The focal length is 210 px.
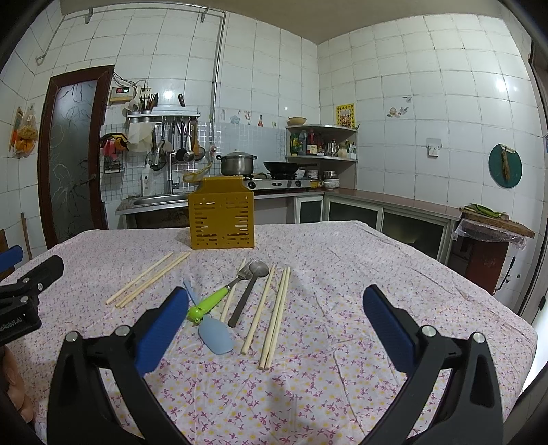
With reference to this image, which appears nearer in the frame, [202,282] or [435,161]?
[202,282]

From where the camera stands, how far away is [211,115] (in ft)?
5.078

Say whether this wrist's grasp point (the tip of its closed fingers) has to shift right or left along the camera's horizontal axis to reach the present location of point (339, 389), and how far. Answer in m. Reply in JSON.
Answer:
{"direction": "right", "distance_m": 0.056}

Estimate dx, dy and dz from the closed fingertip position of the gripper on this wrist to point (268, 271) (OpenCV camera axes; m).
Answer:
(-0.012, 0.045, 0.235)

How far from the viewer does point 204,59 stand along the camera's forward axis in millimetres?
1354

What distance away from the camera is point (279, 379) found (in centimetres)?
15.6

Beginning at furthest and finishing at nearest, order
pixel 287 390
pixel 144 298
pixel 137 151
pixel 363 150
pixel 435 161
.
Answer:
1. pixel 363 150
2. pixel 435 161
3. pixel 137 151
4. pixel 144 298
5. pixel 287 390

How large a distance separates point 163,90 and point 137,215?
1.054 metres

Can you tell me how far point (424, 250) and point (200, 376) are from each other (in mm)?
1436

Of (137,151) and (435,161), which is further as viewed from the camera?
(435,161)

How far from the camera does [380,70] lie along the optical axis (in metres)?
1.490

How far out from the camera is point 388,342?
71 millimetres

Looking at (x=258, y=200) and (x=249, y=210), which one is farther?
(x=258, y=200)

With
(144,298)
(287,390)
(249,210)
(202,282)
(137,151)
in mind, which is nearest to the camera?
(287,390)

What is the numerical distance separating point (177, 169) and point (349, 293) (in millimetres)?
1555

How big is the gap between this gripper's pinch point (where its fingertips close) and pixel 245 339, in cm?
12.3

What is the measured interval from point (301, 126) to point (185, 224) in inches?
57.74

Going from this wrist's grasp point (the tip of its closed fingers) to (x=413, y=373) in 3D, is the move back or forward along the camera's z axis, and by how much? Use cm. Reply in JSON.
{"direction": "back", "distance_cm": 8.7}

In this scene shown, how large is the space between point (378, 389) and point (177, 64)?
206.8 centimetres

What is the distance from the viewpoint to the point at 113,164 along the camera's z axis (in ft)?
3.478

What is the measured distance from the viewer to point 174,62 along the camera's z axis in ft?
4.000

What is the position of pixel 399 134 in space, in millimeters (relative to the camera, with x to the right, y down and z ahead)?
(1133, -829, 1549)

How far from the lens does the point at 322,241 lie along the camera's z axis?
0.521 meters

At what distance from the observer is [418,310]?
23.0cm

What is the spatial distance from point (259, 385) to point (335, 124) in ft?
7.991

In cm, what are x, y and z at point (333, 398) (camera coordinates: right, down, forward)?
(5.0, 14.9, 13.0)

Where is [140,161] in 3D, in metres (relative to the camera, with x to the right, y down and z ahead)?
(-1.015, -0.486, 1.318)
